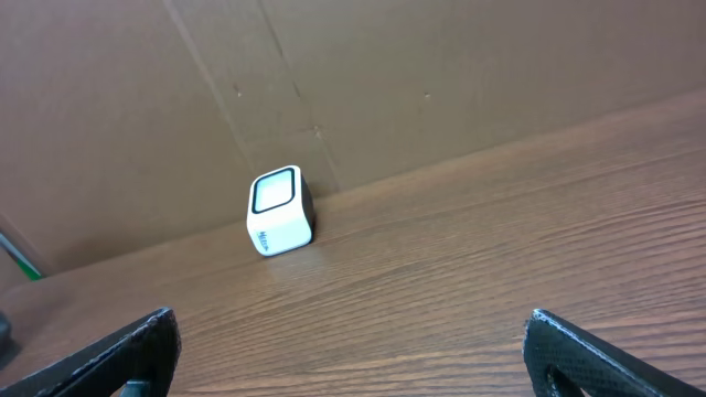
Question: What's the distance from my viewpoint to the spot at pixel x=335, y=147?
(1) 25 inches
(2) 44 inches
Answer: 1

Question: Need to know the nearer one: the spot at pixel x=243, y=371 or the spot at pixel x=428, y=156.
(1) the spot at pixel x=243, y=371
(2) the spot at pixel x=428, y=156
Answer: 1

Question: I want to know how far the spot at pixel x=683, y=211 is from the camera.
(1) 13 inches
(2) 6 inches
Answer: 1

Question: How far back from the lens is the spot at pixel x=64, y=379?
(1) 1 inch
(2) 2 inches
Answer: 2

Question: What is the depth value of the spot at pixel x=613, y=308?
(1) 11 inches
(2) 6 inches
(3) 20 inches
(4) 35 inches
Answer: 1

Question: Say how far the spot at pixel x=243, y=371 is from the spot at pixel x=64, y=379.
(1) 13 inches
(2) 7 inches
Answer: 1

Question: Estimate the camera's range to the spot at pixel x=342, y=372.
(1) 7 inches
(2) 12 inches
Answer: 2

